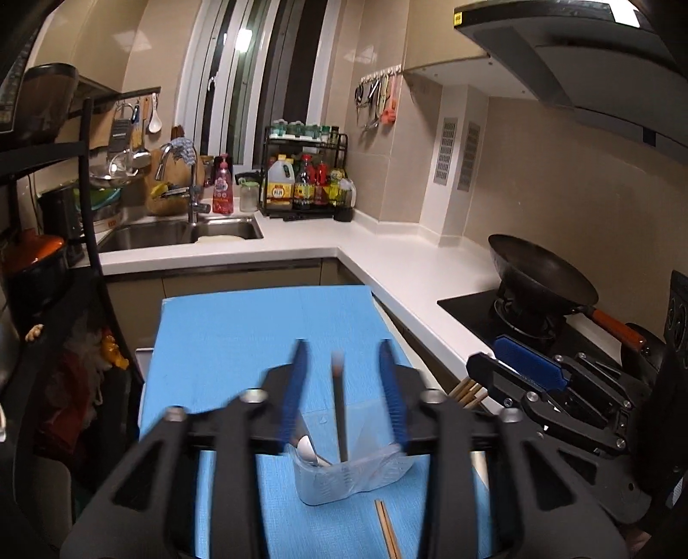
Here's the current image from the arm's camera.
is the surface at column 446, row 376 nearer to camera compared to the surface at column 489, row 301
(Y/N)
Y
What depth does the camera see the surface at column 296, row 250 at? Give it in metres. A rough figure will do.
0.83m
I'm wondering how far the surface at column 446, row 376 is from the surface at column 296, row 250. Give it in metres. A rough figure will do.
0.58m
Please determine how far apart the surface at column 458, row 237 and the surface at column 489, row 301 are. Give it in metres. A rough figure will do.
0.49m
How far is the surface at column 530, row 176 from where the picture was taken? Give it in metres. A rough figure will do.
0.74m
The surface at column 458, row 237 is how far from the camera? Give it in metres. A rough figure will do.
1.08m
